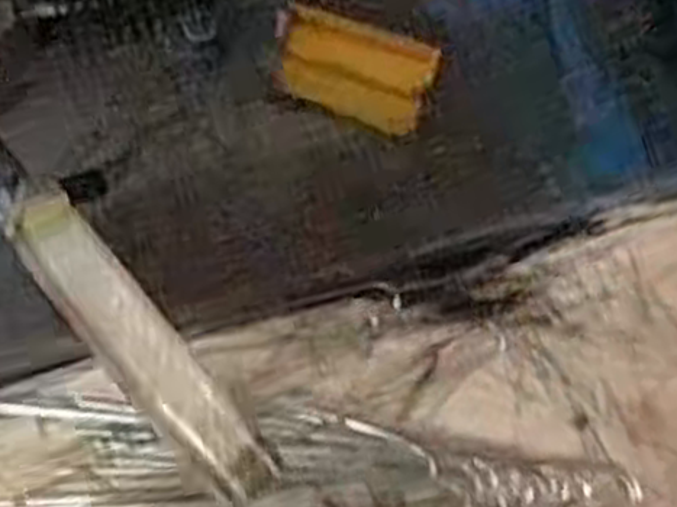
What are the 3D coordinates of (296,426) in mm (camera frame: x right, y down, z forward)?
(-14, 59, 396)

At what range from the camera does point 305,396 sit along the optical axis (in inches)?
15.74

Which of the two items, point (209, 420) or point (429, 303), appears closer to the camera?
point (209, 420)

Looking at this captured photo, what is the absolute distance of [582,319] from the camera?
0.406 meters

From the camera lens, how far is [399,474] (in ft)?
1.291

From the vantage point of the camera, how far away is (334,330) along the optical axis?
0.405 m

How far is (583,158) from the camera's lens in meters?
0.386

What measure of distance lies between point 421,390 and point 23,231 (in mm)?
178

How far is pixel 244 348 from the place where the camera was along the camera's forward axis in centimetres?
40.0

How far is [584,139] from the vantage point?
0.384 meters

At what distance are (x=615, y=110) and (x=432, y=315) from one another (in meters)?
0.092

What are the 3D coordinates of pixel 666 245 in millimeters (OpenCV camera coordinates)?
(114, -3, 411)

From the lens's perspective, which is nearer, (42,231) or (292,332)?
(42,231)

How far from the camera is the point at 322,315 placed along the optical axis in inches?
15.97

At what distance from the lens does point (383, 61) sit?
1.244ft

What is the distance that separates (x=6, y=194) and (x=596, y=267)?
22.3 cm

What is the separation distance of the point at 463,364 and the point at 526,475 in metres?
0.043

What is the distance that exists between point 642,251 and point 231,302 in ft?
0.475

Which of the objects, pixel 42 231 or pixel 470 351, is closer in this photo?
pixel 42 231

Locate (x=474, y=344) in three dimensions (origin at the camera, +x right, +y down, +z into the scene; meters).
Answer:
(0.047, 0.031, 0.404)

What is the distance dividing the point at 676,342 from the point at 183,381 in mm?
200
